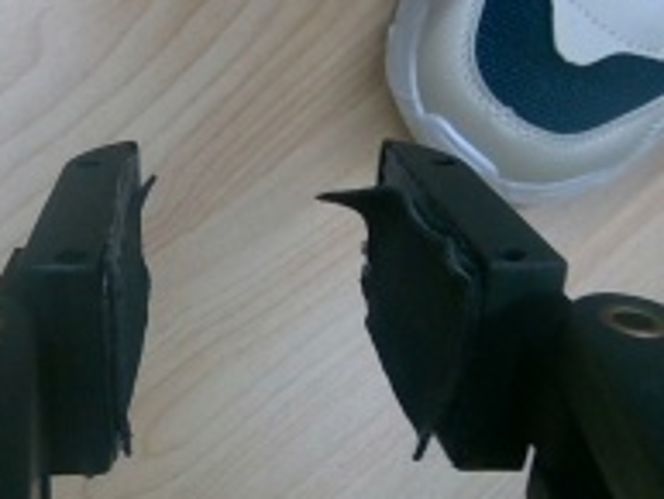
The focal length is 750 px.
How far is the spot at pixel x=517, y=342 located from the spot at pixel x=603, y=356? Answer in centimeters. About 1.2 centimeters.
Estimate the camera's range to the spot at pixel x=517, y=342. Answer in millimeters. About 86 millimeters.
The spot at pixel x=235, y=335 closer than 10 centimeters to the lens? No.
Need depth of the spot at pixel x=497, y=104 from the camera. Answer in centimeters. About 21.5 centimeters.
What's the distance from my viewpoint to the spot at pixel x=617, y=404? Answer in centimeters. About 7.0 centimeters.
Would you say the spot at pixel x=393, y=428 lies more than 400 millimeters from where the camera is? No.
